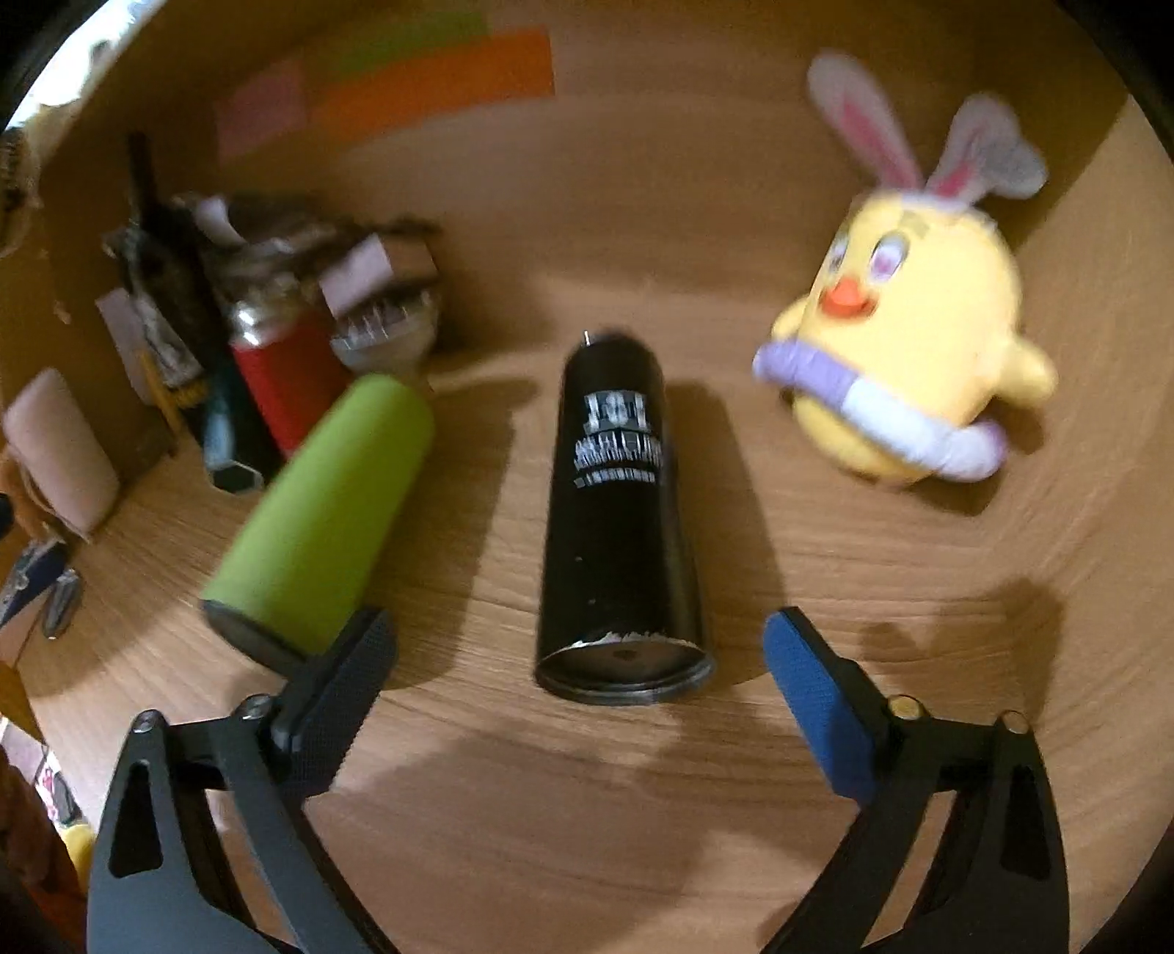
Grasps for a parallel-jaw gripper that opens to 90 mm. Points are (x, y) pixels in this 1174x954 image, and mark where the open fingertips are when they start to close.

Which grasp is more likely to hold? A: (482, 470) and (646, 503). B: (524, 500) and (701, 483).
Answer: B

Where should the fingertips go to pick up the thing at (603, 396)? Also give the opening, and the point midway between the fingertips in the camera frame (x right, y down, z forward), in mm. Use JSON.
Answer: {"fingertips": [[533, 483], [694, 478]], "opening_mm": 77, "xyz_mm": [17, -2, 211]}

